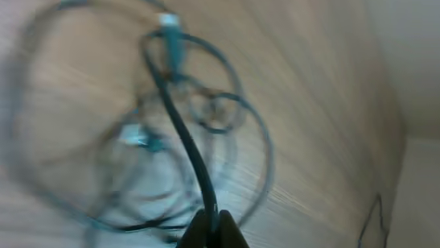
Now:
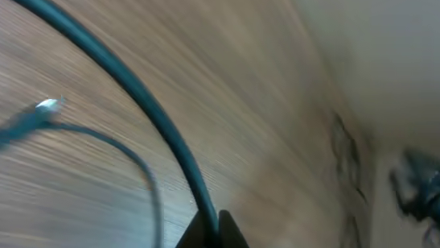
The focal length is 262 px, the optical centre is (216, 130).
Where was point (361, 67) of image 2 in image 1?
[408, 37]
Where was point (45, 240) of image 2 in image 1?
[138, 201]
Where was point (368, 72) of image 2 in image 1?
[414, 42]
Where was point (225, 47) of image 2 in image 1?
[281, 20]
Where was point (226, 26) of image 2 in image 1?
out of view
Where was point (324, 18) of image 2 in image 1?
out of view
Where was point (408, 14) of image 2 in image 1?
out of view
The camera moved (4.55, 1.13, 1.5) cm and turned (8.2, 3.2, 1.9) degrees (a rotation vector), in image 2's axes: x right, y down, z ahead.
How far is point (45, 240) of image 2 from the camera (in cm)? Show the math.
In image 1: (138, 201)
Lens distortion: small
With the camera's turn undone = (138, 201) rotated by (-8.2, -3.2, -1.9) degrees = (120, 248)
Disparity in x = 120 - 45 = 75 px
Pixels from centre = 120 - 216 = -96 px
Depth = (focal length * move right - pixels from centre * move ahead) / disparity = (262 * 4.55 - (-96) * 1.5) / 75 = (1192.1 - (-144)) / 75 = 1336.1 / 75 = 17.8 cm
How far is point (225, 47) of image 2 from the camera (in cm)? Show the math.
In image 1: (281, 20)
Lens distortion: small
With the camera's turn undone = (281, 20) rotated by (-8.2, -3.2, -1.9) degrees = (260, 61)
Disparity in x = 260 - 225 = 35 px
Pixels from centre = 260 - 216 = 44 px
Depth = (focal length * move right - pixels from centre * move ahead) / disparity = (262 * 4.55 - 44 * 1.5) / 35 = (1192.1 - 66) / 35 = 1126.1 / 35 = 32.2 cm
